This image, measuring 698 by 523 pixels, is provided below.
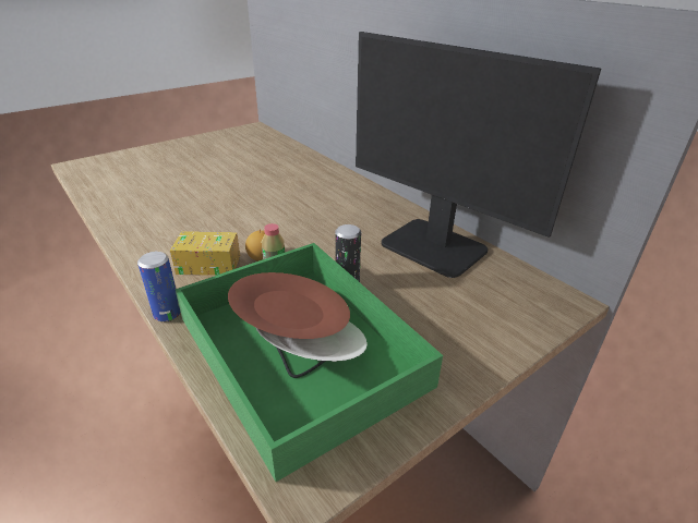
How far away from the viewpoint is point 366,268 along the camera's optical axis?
1.061m

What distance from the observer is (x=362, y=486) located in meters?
0.635

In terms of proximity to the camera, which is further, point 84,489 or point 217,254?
point 84,489

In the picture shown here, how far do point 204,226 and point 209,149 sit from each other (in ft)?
1.801

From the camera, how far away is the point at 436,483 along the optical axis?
1.360 metres

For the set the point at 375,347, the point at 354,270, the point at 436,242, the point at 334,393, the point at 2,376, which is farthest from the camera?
the point at 2,376

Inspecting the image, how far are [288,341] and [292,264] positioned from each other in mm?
235

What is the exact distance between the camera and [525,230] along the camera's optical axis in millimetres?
1063

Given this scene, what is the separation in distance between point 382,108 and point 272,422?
2.353ft

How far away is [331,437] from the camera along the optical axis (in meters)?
0.664

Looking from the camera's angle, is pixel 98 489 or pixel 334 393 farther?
pixel 98 489

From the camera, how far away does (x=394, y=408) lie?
2.391 feet

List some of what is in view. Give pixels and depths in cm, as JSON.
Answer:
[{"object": "can", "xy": [159, 286], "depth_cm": 85.2}, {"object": "plate", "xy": [289, 305], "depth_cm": 86.9}, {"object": "box", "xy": [205, 253], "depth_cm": 99.8}, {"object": "monitor", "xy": [468, 137], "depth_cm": 94.8}]

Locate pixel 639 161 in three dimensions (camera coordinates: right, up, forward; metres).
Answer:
(0.513, 0.176, 0.822)

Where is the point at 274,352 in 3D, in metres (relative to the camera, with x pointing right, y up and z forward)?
(-0.134, -0.163, 0.836)

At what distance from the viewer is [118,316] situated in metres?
1.941

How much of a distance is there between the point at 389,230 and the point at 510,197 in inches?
13.70

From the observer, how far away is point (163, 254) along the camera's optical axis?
0.857 metres
